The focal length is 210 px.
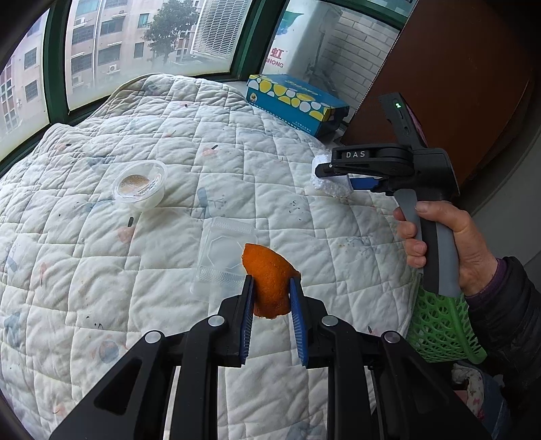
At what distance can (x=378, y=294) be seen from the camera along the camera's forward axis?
0.234 metres

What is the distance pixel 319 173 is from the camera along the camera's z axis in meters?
0.263

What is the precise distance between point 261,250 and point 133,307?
13.4 cm

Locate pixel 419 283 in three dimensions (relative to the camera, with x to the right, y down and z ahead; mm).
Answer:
(250, 89, 276)

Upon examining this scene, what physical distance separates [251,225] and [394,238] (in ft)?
0.794

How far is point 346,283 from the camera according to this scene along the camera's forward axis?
23.2 centimetres

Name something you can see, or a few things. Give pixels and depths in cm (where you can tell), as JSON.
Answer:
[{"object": "quilt", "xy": [101, 271], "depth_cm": 15.5}, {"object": "orange peel", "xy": [269, 281], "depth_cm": 11.3}, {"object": "green basket", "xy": [440, 325]}]

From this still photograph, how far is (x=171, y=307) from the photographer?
0.538 feet

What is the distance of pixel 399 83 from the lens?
0.962 feet

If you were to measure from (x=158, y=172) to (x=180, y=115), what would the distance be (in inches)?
8.39

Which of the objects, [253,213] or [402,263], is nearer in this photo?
[253,213]

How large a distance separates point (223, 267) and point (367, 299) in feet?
0.567

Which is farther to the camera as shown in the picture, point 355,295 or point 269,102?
point 269,102

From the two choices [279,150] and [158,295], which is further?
[279,150]

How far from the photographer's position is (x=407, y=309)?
22.7 cm

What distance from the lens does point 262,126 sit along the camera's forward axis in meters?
0.392

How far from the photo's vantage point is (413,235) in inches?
6.52

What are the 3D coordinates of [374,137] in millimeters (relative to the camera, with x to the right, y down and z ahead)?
(243, -216, 409)
